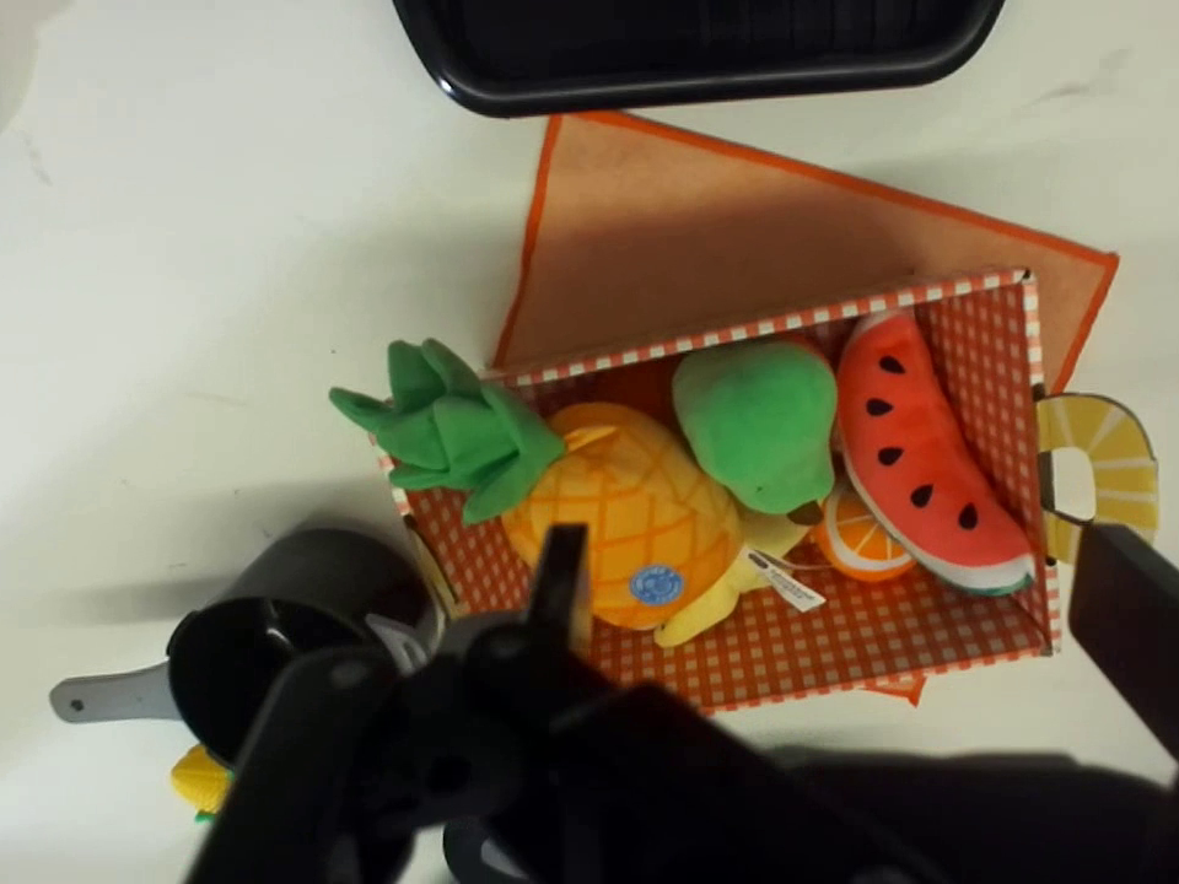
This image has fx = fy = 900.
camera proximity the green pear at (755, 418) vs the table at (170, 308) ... The green pear.
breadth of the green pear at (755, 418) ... 6 centimeters.
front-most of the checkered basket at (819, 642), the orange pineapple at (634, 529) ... The orange pineapple.
